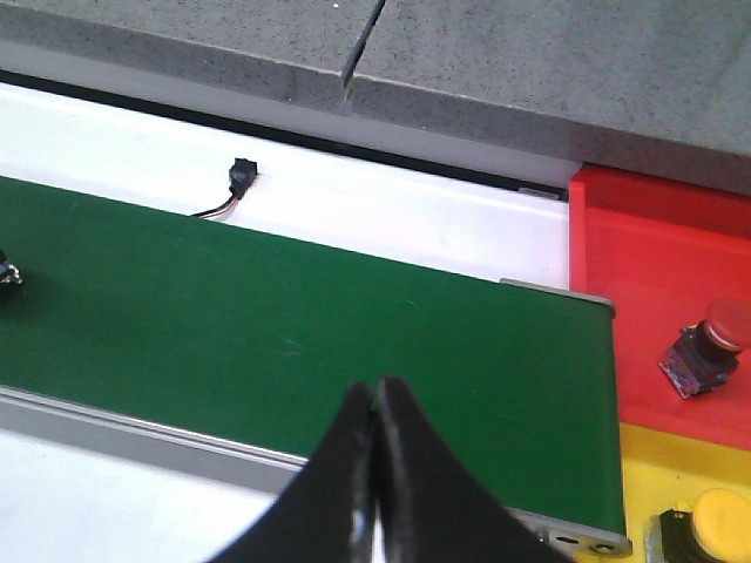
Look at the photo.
From the camera's perspective on the wrist, up or down to point at the yellow button?
Down
How far past the fingertips, in the pointing direction, is the yellow button?
14 cm
Give the horizontal offset in the image from the fingertips to the yellow button.
18 cm right
